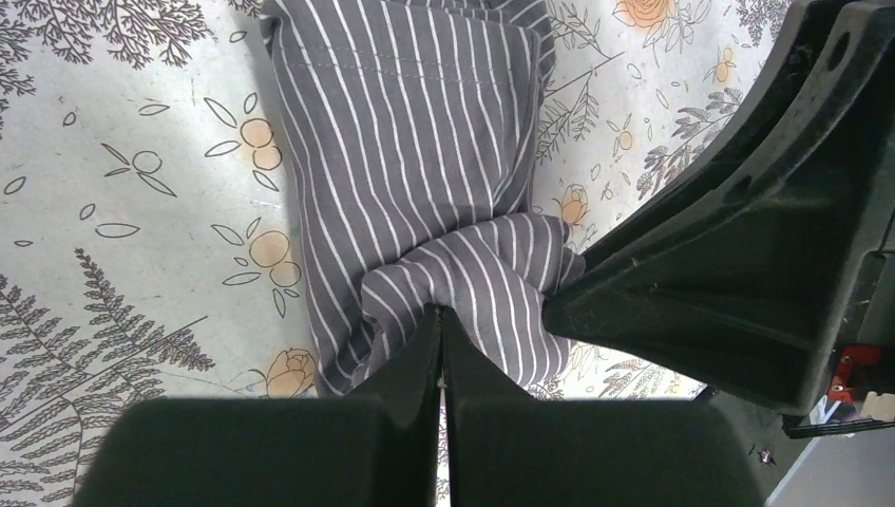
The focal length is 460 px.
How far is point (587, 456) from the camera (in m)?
0.031
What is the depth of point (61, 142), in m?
0.119
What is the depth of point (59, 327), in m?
0.123
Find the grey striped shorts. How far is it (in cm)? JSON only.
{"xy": [412, 76], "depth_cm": 14.4}
